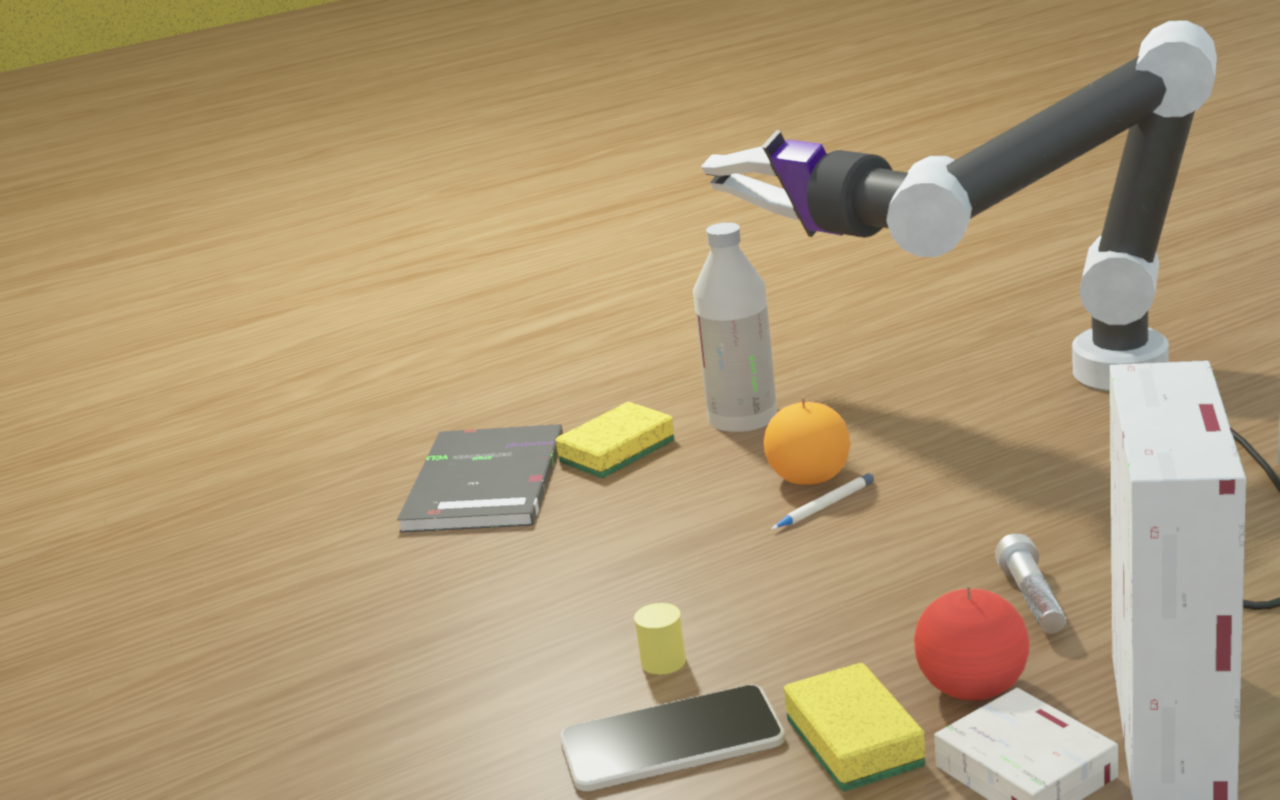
1. Give me the depth of the phone at pixel (670, 737). In mm, please.
1186 mm.
2. Is the cylinder at pixel (660, 638) at less than 700 mm from the camera?
No.
3. How far away from the viewer does point (1115, 408) sit? In mm, please.
1095 mm.
